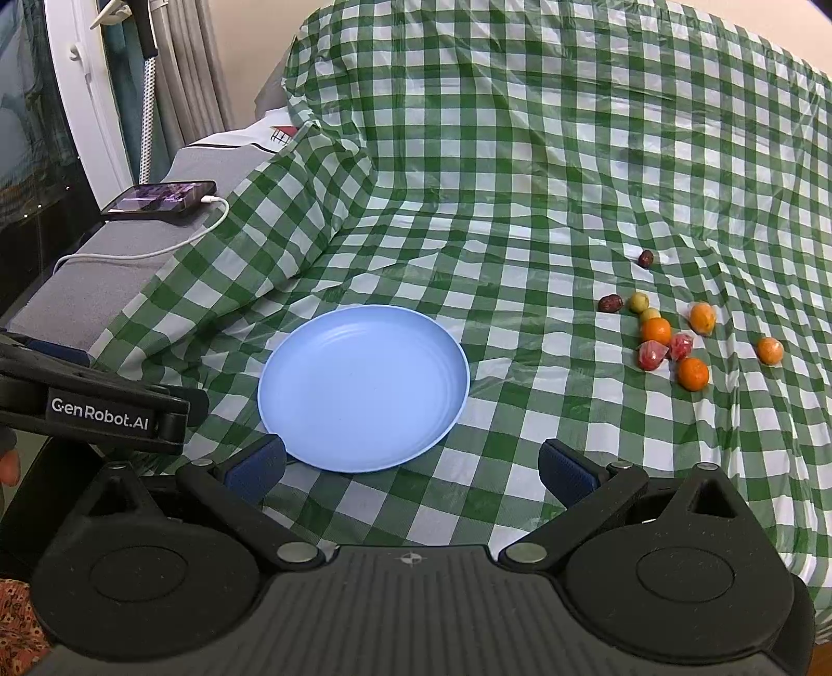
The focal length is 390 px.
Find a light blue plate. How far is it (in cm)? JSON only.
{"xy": [333, 447], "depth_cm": 32.7}
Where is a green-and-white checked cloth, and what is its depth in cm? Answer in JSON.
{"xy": [520, 208], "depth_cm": 58.6}
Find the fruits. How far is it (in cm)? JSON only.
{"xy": [656, 329], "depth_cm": 37.0}
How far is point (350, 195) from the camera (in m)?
0.61
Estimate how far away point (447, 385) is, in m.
0.36
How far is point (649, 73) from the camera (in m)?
0.44
